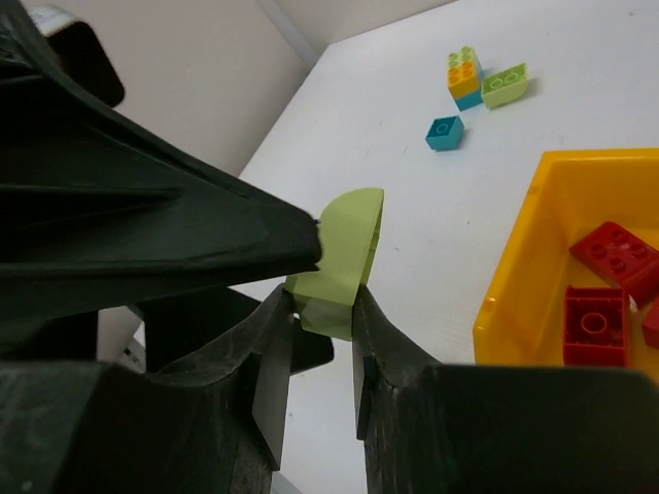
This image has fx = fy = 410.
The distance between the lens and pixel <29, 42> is eleven centimetres.
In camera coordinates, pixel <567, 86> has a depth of forty-one centimetres.
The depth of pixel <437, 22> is sixty-four centimetres.
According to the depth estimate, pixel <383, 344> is nine centimetres from the camera.
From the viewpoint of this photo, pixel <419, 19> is sixty-eight centimetres away.
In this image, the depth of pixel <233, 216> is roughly nine centimetres.
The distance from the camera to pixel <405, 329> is thirty-six centimetres.
